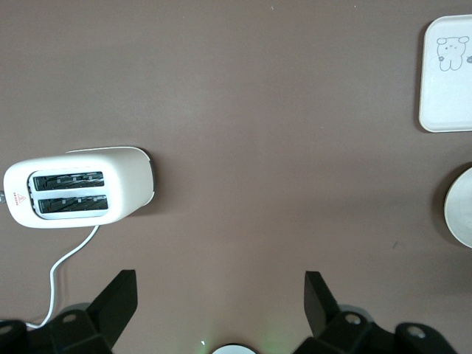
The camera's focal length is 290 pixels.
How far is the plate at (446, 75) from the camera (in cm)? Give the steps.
True span ≈ 22.3 cm
Opposite edges: (445, 17), (445, 131)
Apparent span = 131 - 17 = 114 px
Distance from the camera = focal length × true span / apparent span = 290 × 22.3 / 114 = 56.7 cm
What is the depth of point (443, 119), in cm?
58.9
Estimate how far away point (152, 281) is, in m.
0.689
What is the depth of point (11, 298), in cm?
71.6
